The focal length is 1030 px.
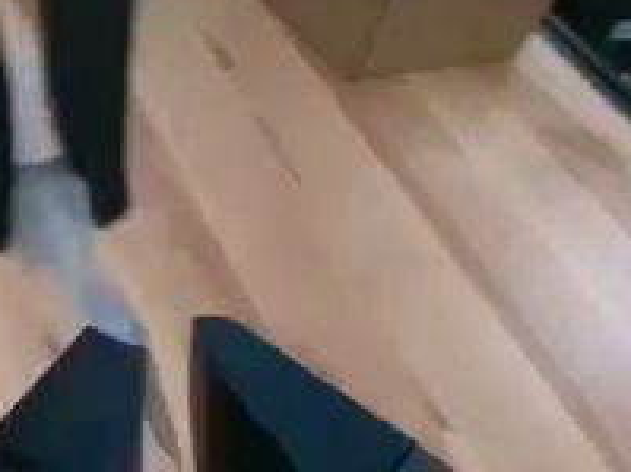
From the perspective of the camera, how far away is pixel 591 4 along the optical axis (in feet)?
2.283

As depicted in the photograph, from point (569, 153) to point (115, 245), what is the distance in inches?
8.67

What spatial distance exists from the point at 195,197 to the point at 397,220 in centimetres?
8.1

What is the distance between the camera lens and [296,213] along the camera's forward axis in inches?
16.05

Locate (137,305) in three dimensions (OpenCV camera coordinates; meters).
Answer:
(-0.061, 0.024, 0.350)

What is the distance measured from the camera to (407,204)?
1.415 ft

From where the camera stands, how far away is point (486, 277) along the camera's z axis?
1.354 feet

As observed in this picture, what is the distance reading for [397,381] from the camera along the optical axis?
1.187 ft

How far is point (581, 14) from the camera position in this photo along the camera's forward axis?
0.697m

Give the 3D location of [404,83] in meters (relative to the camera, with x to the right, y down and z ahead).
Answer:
(0.038, -0.071, 0.492)

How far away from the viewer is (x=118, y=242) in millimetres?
369

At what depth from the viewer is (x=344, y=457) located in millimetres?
76

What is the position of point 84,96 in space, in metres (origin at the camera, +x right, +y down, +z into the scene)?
(-0.024, -0.014, 0.104)

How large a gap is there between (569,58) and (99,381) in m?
0.494

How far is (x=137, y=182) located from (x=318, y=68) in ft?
0.415

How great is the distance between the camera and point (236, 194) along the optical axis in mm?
405
